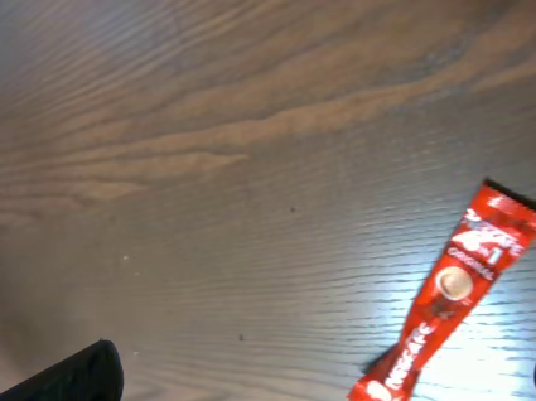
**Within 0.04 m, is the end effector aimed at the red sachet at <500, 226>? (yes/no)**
no

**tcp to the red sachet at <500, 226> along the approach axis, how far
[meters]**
around 0.107 m

